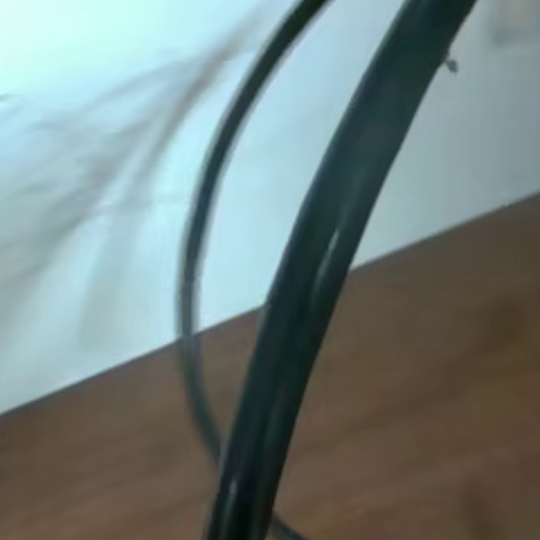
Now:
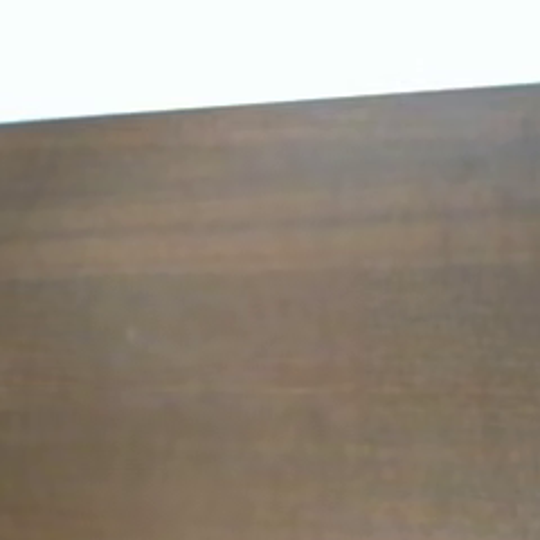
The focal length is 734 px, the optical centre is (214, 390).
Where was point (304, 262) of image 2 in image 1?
out of view
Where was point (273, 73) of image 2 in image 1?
out of view
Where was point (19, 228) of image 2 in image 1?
out of view
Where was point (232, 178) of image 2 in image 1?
out of view
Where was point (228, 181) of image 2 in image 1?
out of view
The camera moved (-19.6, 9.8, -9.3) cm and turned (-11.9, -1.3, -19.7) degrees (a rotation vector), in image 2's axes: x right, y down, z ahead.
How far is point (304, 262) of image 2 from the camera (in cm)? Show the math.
Same point in image 1: out of view, so can't triangulate
Depth by eye ~ 53.7 cm
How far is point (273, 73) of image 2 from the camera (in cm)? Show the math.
Same point in image 1: out of view, so can't triangulate
Depth by eye ~ 55.4 cm
